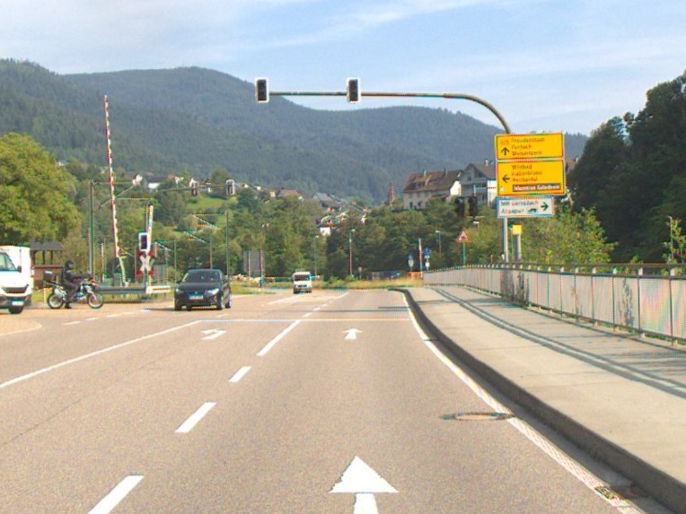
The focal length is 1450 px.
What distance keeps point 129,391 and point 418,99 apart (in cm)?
2969

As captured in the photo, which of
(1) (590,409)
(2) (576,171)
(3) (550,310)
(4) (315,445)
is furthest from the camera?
(2) (576,171)

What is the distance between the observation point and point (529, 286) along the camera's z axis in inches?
1612

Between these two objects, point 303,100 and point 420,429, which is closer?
point 420,429

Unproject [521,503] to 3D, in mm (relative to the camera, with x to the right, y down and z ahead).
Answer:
(1195, 1577, 9661)

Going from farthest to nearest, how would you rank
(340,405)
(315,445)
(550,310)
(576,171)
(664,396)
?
(576,171), (550,310), (340,405), (664,396), (315,445)

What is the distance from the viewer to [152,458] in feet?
39.5

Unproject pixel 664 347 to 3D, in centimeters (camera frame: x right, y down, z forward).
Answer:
(499, 134, 2239)

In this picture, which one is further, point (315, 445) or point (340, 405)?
point (340, 405)

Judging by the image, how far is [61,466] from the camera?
448 inches

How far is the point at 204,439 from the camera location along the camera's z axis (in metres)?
13.4

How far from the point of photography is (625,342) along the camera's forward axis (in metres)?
24.1

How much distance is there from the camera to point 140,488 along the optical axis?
33.8 feet

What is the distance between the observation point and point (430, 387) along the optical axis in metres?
19.3

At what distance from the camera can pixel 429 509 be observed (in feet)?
30.9

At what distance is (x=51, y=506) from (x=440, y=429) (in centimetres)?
549

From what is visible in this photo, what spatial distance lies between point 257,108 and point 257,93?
1.62 ft

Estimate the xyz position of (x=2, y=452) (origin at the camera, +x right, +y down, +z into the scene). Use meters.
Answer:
(-2.90, 1.59, 12.45)

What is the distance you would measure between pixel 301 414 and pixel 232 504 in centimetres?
581

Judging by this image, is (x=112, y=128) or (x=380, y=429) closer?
(x=380, y=429)

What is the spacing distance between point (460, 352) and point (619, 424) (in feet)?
41.0

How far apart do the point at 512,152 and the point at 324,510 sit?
125 feet

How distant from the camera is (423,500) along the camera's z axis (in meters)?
9.76
